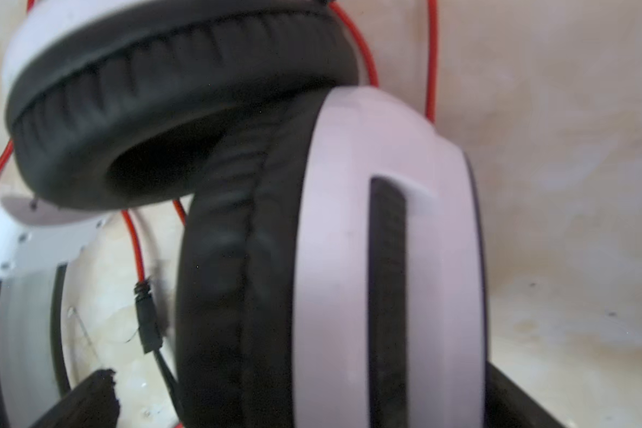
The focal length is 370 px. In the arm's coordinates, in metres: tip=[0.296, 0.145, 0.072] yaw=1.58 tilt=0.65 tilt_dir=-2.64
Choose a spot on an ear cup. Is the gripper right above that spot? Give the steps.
Ear cup: pixel (148, 61)
Going straight down, the gripper lands at: (285, 384)
Offset right in the image: about -0.015 m
Offset up in the image: about 0.069 m
Image right, in the arm's axes = (cos(yaw), sin(yaw)) = (cos(1.58), sin(1.58)) = (-0.009, 1.000)
Image up, in the arm's axes = (-sin(yaw), cos(yaw)) = (-1.000, -0.009)
Move = offset right * image right + offset up * image up = -0.015 * (-0.009, 1.000) + 0.069 * (-1.000, -0.009) = (-0.069, -0.016) m
Goal = tip + move = (0.296, 0.145) + (-0.069, -0.016) = (0.227, 0.129) m
Distance to move = sqrt((-0.069)^2 + (-0.016)^2) = 0.071 m
Lined up (within 0.02 m)? 0.071 >= 0.02, so no
